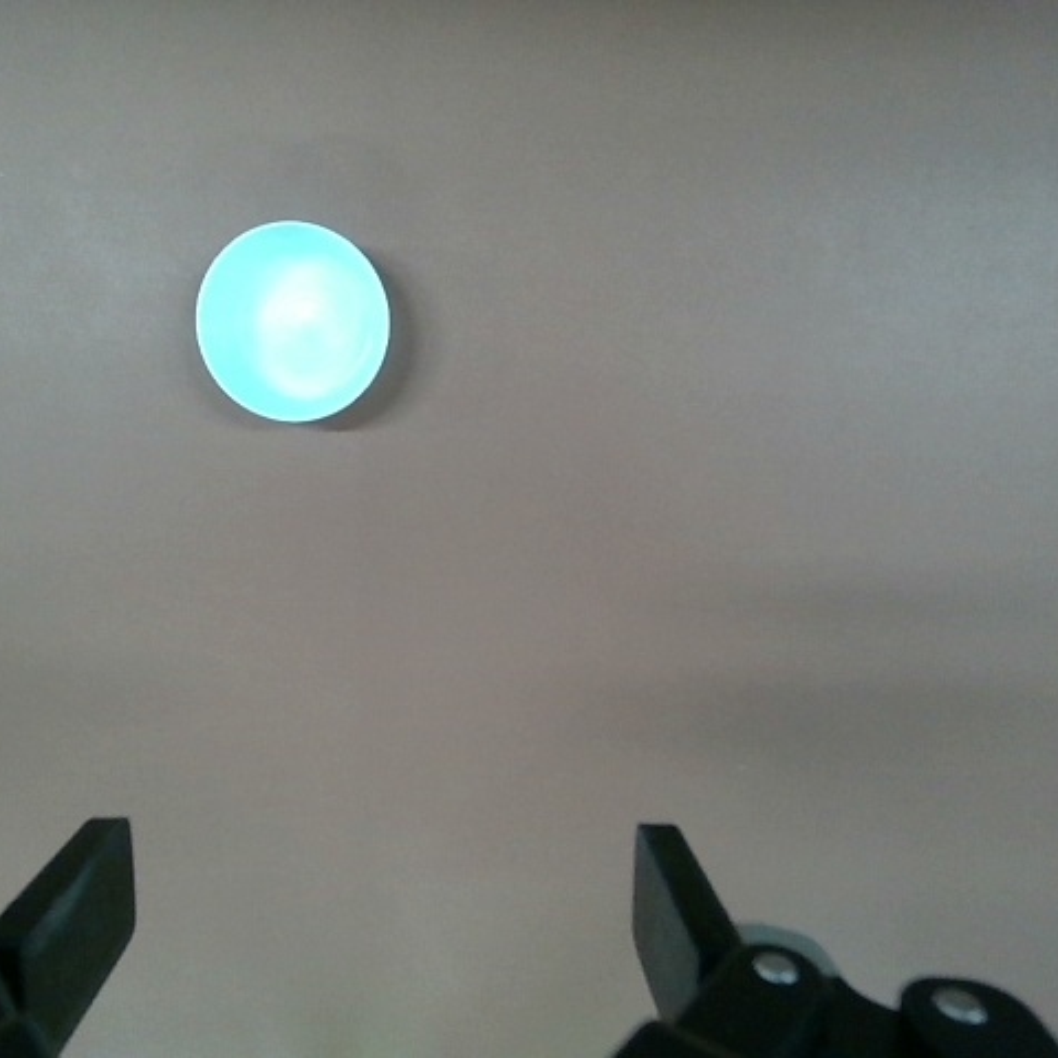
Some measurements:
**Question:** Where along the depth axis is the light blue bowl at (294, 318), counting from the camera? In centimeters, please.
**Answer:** About 55.4 cm.

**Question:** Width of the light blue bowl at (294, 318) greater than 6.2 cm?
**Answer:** Yes.

